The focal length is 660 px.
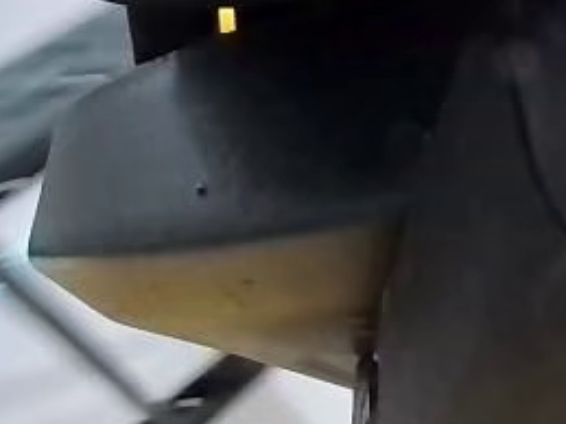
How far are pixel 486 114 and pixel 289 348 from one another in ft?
0.15

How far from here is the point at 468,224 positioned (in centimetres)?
6.3

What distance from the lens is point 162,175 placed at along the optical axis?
86 mm

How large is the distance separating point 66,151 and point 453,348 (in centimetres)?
6.3

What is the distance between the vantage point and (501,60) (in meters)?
0.06

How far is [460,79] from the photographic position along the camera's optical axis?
6.2 centimetres

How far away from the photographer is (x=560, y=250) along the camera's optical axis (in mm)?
60

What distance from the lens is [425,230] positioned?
0.07 metres

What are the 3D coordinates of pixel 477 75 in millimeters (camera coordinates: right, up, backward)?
(18, 13, -60)

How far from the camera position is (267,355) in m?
0.10

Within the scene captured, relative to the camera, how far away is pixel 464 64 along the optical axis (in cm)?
6.1

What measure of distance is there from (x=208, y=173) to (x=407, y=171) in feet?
0.08

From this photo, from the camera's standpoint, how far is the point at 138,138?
0.298ft

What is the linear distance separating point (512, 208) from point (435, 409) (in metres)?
0.03

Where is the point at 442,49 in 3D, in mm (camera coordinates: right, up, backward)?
(17, 18, -69)

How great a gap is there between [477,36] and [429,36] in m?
0.01

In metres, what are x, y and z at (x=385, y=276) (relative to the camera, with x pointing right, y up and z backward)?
(0.012, -0.007, -0.078)
